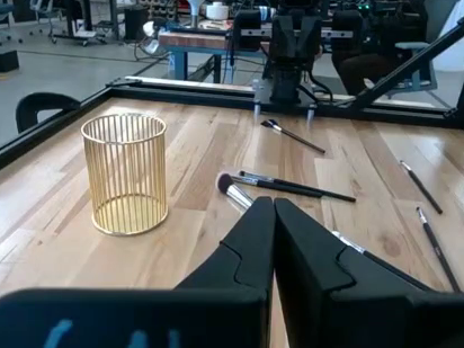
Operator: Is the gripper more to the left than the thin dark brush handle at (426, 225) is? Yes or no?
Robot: yes
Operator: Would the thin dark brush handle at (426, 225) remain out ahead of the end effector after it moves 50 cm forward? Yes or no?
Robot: no
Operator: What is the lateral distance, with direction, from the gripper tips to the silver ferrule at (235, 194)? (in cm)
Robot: My estimate is 2.2 cm left.
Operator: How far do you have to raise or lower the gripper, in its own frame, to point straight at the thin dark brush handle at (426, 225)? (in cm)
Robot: Shift 15.9 cm down.
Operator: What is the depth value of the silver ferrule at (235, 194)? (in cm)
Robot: I'd say 43.2 cm.
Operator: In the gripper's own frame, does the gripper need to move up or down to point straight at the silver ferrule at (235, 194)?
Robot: Go down.
